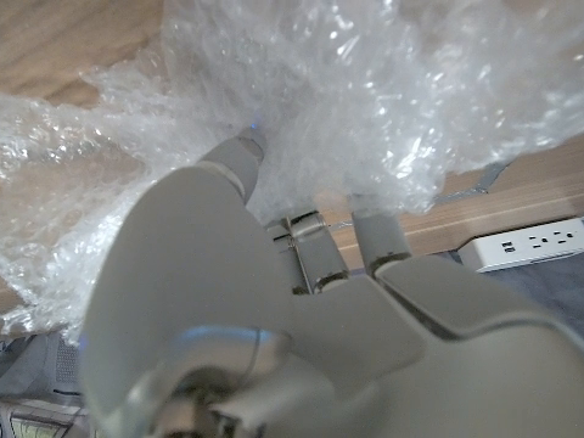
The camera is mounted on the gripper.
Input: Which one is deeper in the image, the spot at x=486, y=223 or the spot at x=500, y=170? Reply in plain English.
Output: The spot at x=486, y=223 lies farther out.
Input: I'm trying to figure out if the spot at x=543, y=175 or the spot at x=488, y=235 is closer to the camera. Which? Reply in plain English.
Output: the spot at x=543, y=175
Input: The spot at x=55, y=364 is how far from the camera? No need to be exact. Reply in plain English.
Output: Roughly 637 millimeters from the viewpoint.
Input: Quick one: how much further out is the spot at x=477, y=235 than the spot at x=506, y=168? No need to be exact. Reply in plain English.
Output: About 119 millimeters further away.
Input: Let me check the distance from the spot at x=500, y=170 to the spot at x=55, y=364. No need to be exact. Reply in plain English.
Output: About 980 millimeters.
